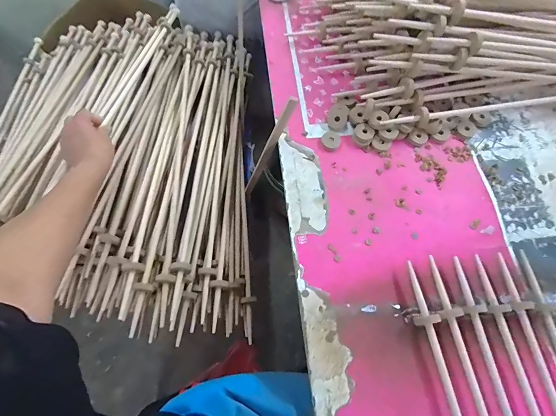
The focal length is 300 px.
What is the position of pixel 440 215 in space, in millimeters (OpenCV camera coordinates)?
(270, 12, 499)

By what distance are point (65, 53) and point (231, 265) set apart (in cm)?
72.9

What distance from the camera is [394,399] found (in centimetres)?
40.3

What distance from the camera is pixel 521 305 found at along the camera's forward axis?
0.427m

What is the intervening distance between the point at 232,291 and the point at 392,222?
0.321 metres

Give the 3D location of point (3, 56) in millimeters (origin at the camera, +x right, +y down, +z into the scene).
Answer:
(-1288, -713, 1406)

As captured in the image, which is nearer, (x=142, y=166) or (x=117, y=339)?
(x=142, y=166)

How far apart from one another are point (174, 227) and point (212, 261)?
0.098m

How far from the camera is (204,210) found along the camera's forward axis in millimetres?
605

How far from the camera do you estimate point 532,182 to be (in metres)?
0.527

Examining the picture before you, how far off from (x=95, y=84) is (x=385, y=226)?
0.716m

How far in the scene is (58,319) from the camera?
3.154 ft

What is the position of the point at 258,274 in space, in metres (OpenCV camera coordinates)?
(-0.070, 0.240, 1.075)

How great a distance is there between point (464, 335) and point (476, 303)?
0.166 ft

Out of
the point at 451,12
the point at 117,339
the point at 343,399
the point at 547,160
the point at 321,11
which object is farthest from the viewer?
the point at 117,339

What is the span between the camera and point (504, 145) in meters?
0.553

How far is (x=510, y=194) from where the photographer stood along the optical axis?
0.517 metres

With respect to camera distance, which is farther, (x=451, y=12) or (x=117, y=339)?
(x=117, y=339)

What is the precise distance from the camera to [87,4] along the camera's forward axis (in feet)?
3.671

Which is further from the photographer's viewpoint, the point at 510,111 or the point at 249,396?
the point at 510,111

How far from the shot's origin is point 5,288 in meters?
0.294

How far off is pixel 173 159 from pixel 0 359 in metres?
0.464

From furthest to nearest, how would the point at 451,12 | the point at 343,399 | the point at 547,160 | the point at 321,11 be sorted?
the point at 321,11, the point at 547,160, the point at 451,12, the point at 343,399
